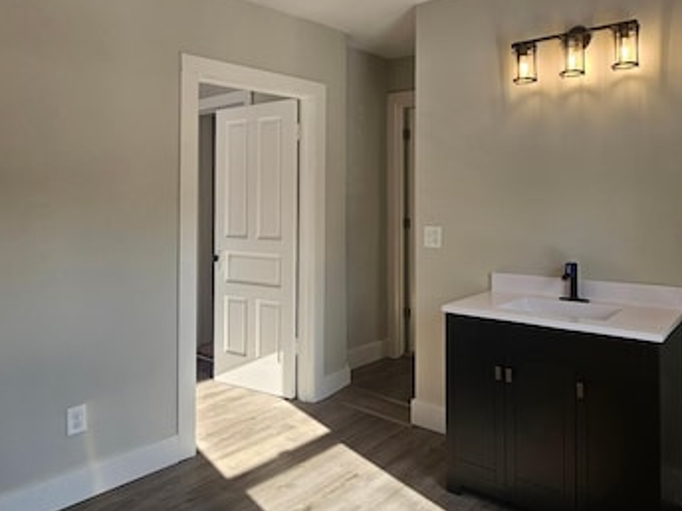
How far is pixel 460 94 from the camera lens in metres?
2.86

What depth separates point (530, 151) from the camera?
259 centimetres

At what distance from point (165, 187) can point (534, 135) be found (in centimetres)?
191

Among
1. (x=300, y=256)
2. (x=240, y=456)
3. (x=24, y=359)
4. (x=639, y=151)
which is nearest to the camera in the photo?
(x=639, y=151)

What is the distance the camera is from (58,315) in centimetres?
268

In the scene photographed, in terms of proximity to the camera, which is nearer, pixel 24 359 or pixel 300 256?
pixel 24 359

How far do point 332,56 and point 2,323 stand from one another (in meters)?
2.32

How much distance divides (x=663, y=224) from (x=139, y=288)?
2.52 m

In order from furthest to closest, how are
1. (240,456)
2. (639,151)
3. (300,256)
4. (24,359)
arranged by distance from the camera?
1. (300,256)
2. (240,456)
3. (24,359)
4. (639,151)

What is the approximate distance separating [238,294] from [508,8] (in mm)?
2687

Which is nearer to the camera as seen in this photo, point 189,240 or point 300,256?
point 189,240

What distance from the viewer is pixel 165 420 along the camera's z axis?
10.1 ft

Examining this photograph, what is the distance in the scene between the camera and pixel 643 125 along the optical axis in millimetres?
2160

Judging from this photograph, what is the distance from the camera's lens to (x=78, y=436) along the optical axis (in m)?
2.81

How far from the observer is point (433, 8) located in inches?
116

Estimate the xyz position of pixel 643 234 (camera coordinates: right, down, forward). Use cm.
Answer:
(139, -9, 222)

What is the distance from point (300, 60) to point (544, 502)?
2805 millimetres

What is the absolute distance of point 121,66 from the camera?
2726 mm

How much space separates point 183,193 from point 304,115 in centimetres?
100

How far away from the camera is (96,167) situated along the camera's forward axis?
271 cm

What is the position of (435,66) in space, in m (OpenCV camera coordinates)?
(0.56, -1.11, 2.97)

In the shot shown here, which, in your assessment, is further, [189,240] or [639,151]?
[189,240]

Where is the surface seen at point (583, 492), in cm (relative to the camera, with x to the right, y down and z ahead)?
(97, 93, 207)
